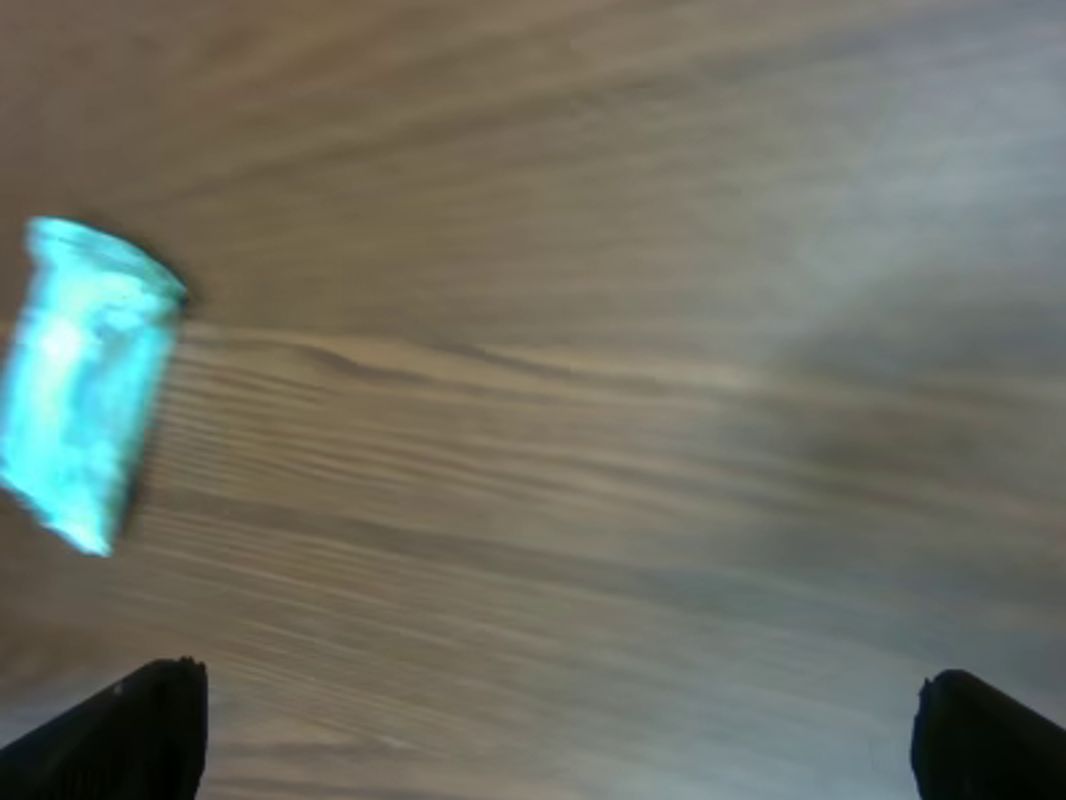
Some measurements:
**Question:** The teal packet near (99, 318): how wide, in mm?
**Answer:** It's about 62 millimeters across.

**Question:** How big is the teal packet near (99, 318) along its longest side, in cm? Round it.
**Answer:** Probably 13 centimeters.

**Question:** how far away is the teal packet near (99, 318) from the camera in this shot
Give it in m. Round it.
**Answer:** I'd say 0.35 meters.

